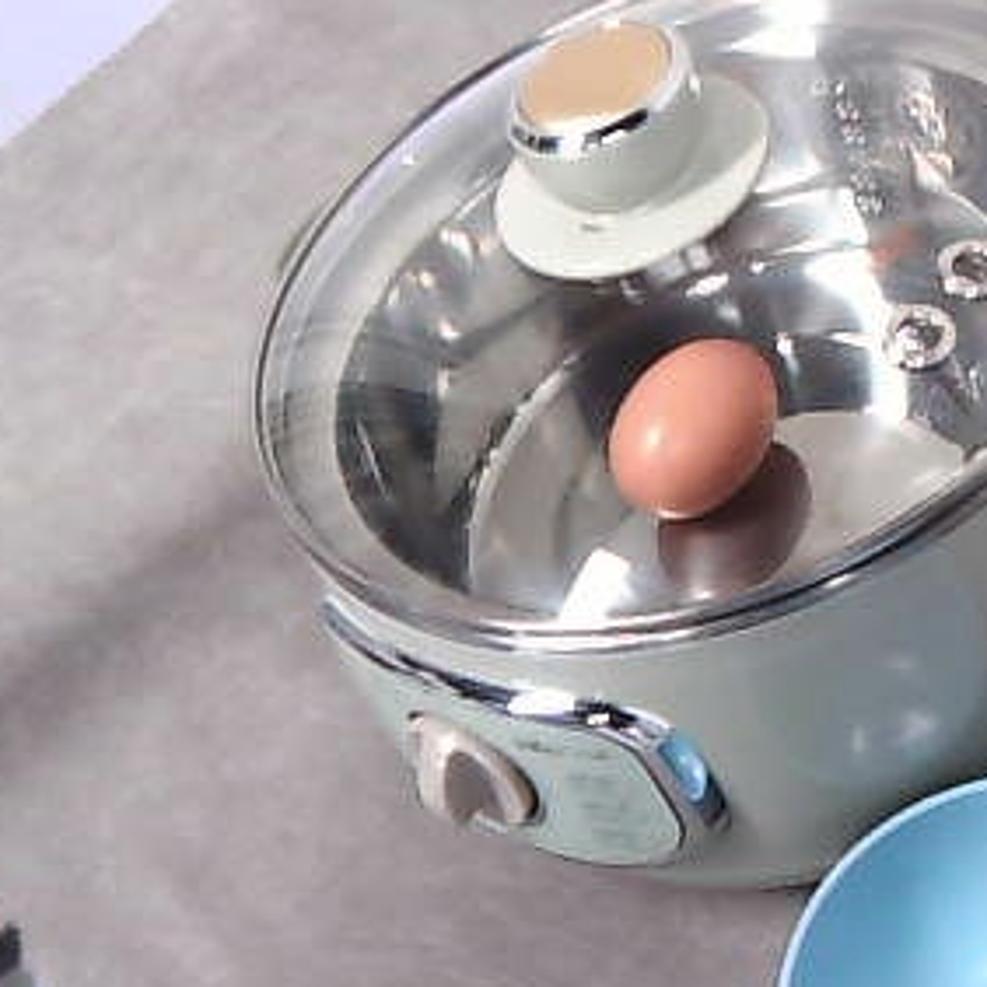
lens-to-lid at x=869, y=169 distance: 45.1 centimetres
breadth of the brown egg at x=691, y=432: 4.5 centimetres
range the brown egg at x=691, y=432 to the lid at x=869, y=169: 9.2 centimetres
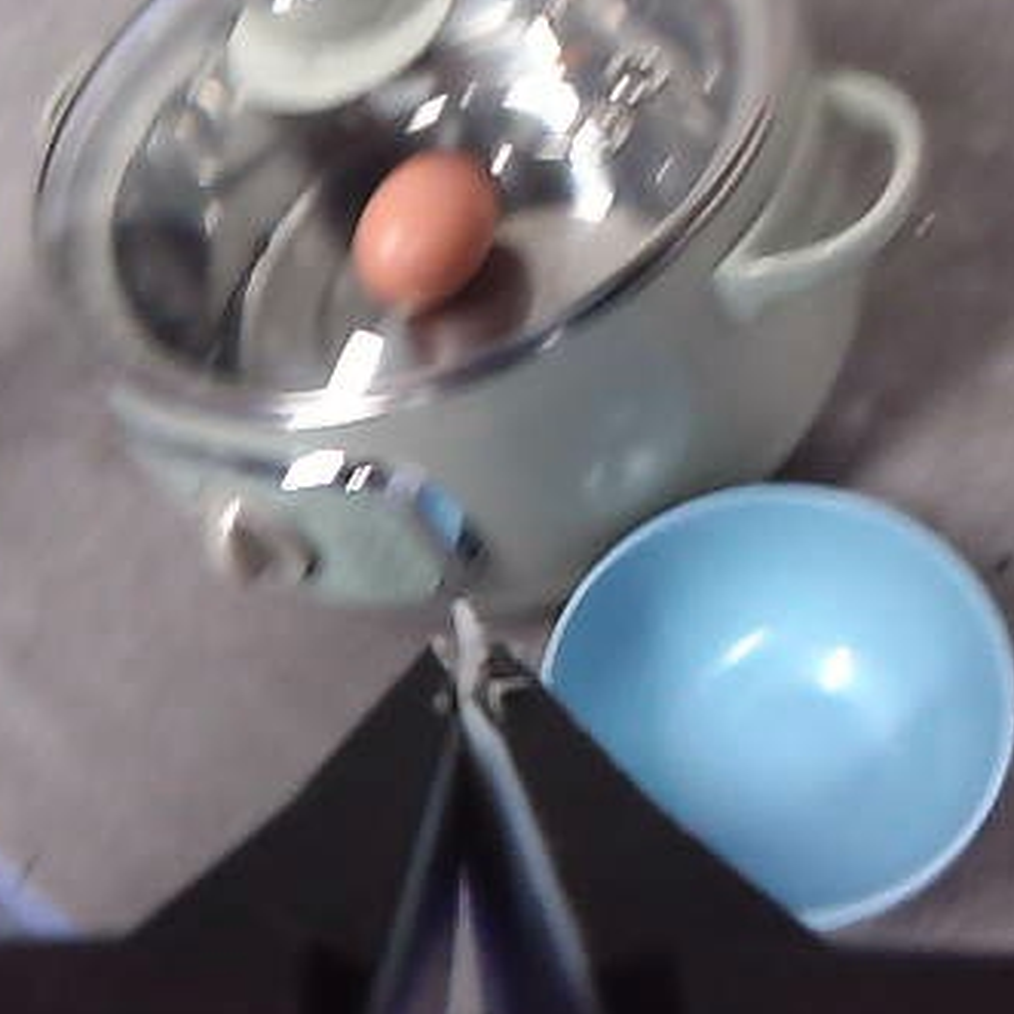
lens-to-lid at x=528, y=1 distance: 46.7 centimetres
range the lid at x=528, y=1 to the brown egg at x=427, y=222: 8.5 centimetres
